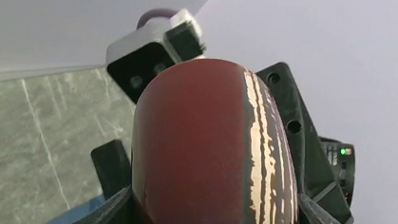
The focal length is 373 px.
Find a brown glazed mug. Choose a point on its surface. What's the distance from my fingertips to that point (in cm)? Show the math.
Where the fingertips would meet: pixel (217, 200), depth ≈ 14.9 cm
Brown glazed mug: pixel (205, 135), depth ≈ 12.0 cm
Forward = object depth - fingertip depth = 12.0 - 14.9 = -2.9 cm
Right of the fingertips ≈ -0.3 cm
Down from the fingertips ≈ -2.4 cm
Straight-line distance = √(forward² + right² + down²) = √((-2.9)² + (-0.3)² + (-2.4)²) = 3.8 cm
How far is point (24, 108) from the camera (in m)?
0.601
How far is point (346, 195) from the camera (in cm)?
29.0
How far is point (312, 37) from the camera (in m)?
0.739
